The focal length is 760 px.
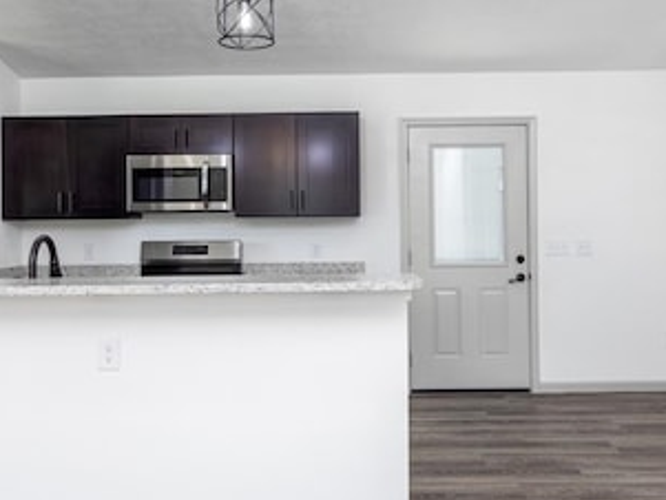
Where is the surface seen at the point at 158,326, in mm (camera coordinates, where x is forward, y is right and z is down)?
(2624, -592, 256)

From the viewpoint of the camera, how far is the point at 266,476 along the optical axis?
263cm

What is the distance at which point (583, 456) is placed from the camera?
13.1ft

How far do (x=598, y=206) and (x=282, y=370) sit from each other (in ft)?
11.7

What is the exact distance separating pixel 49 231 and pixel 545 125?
11.9 ft

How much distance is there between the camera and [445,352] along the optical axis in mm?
5542

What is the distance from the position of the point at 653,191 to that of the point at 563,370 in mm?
1433

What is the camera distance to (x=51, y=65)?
17.0 feet

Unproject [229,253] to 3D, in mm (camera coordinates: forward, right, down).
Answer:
(5292, -714, 17)

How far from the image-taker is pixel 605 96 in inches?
212

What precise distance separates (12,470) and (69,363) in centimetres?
41

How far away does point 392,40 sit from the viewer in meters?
4.85

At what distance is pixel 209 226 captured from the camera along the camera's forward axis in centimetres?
538

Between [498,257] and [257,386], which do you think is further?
[498,257]

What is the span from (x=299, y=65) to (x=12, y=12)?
1.81 meters

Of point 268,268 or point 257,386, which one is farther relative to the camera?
point 268,268

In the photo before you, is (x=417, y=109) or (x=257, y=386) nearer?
(x=257, y=386)

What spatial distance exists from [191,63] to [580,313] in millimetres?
3239

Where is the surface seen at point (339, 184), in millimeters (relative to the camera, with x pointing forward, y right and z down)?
(5068, 46, -439)

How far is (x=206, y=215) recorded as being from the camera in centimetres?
536

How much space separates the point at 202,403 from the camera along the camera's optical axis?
263 cm
